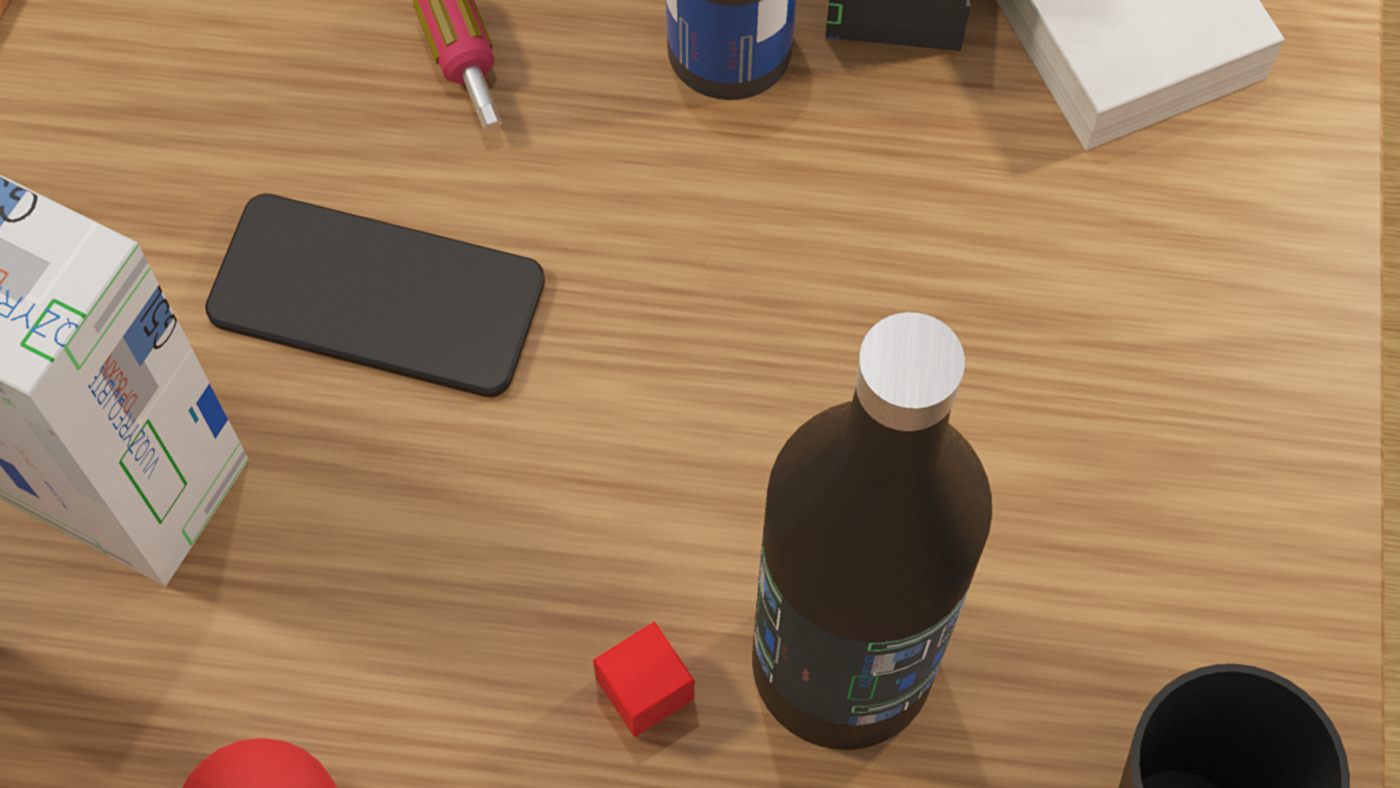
The estimated depth of the phone @ [376, 294] from the camera is 942 mm.
The cube @ [644, 679] and the bottle @ [870, 544] differ in depth, and the closer of them is the bottle.
Of the screwdriver @ [461, 50] and the surface at [9, 460], the more remote from the camera is the screwdriver @ [461, 50].
From the viewpoint of this photo, the surface at [64, 255] is 731 mm away.
